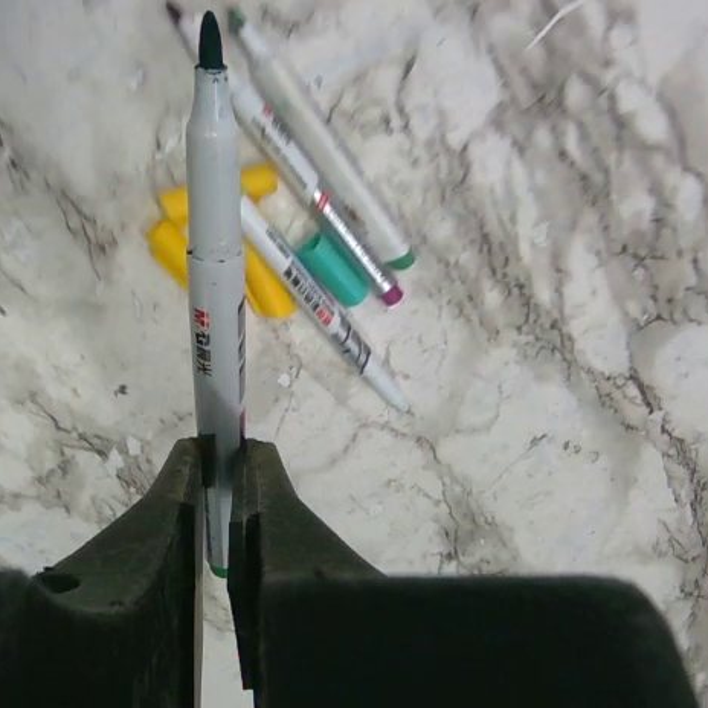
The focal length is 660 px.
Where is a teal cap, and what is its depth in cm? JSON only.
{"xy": [322, 258], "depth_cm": 24.8}
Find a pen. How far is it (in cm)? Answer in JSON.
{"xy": [214, 255], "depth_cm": 11.3}
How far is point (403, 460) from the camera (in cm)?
30.2
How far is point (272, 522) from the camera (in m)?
0.093
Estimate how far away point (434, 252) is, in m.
0.269
